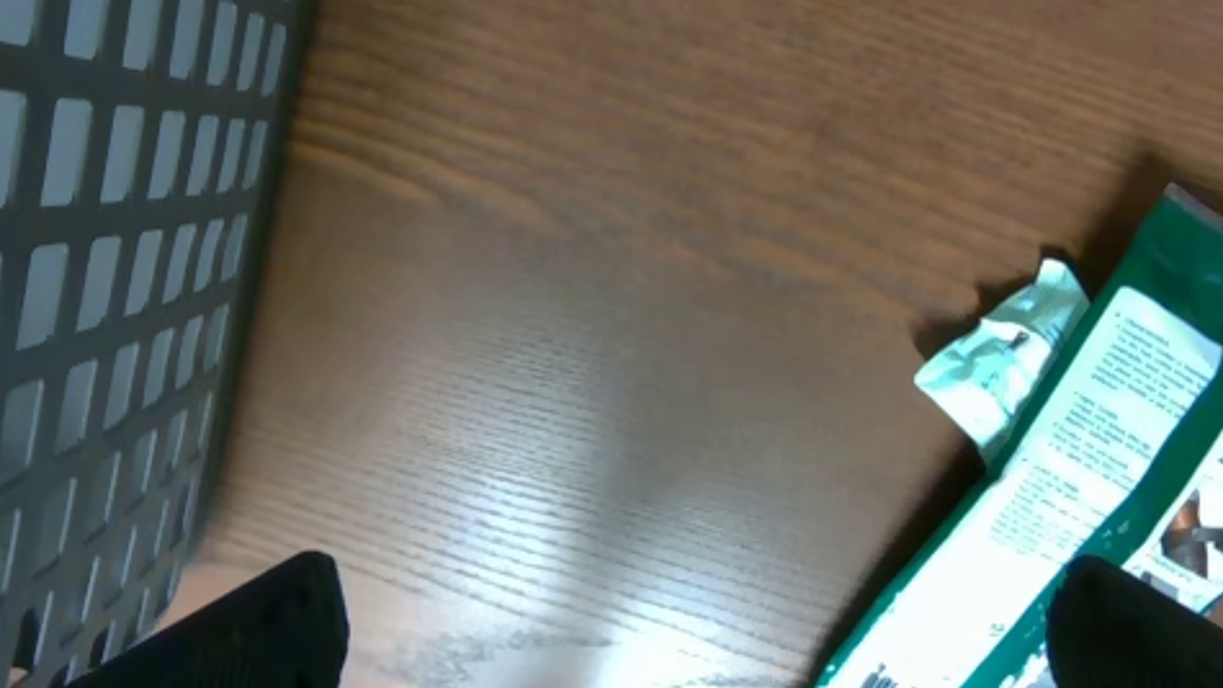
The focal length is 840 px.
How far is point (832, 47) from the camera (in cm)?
36.1
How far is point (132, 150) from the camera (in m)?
0.229
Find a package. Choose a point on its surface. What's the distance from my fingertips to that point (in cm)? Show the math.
Where the fingertips would meet: pixel (678, 601), depth ≈ 9.5 cm
Package: pixel (979, 377), depth ≈ 35.7 cm
Forward = object depth - fingertip depth = 35.7 - 9.5 = 26.2 cm
Right of the fingertips ≈ 12.6 cm
Down from the fingertips ≈ -0.3 cm
Total distance = √(forward² + right² + down²) = √(26.2² + 12.6² + (-0.3)²) = 29.1 cm
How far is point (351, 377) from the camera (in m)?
0.381
